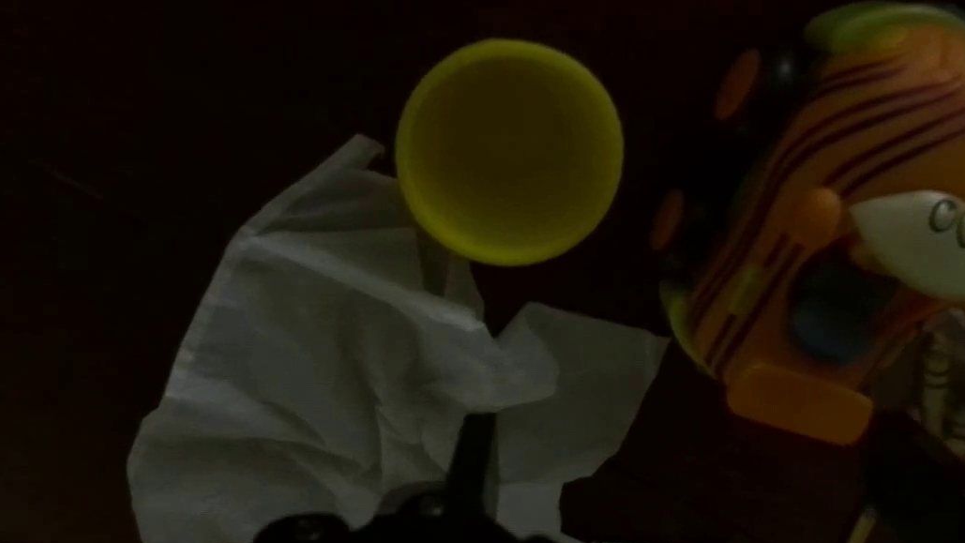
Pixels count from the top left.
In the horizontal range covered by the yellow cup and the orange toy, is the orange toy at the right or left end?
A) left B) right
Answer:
B
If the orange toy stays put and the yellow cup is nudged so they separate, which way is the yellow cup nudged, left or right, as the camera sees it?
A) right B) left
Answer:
B
